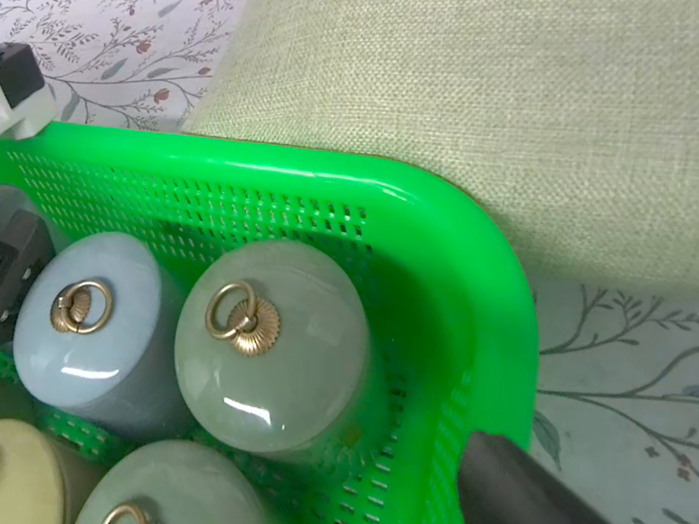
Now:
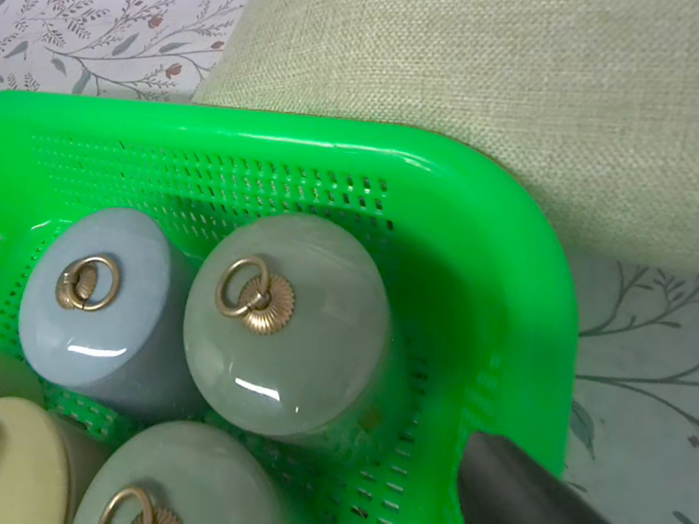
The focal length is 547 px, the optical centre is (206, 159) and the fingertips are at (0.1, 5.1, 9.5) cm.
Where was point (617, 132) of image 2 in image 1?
[574, 166]
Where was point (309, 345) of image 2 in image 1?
[294, 365]
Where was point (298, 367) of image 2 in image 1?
[284, 386]
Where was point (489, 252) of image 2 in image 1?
[459, 276]
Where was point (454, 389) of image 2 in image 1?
[430, 405]
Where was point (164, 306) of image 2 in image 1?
[155, 329]
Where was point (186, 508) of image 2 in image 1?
out of view
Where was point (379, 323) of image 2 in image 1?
[359, 343]
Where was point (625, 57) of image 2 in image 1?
[579, 98]
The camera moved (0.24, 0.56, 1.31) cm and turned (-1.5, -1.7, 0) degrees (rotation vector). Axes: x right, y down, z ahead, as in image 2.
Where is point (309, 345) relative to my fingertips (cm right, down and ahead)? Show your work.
In image 1: (294, 365)
Lens distortion: small
With the camera's turn undone = (294, 365) rotated by (1.5, 1.7, 0) degrees = (310, 350)
Shift in y = 350 - 345 = 5 px, too small to triangulate
Estimated depth ≈ 18.9 cm
Right of the camera ≈ 3.5 cm
Down from the camera ≈ 6.0 cm
From the fingertips = (right, down, depth) - fingertips = (3.5, 6.0, 18.9) - (0.1, 5.1, 9.5) = (3.4, 0.9, 9.4) cm
Between the fingers? no
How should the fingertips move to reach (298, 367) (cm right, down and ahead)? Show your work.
In image 1: (284, 386)
Lens distortion: small
With the camera's turn undone = (284, 386) rotated by (1.5, 1.7, 0) degrees = (300, 370)
Shift in y = 370 - 367 = 3 px, too small to triangulate
Estimated depth ≈ 18.8 cm
Right of the camera ≈ 3.2 cm
Down from the camera ≈ 6.7 cm
From the fingertips = (right, down, depth) - fingertips = (3.2, 6.7, 18.8) - (0.1, 5.1, 9.5) = (3.1, 1.6, 9.3) cm
Between the fingers? no
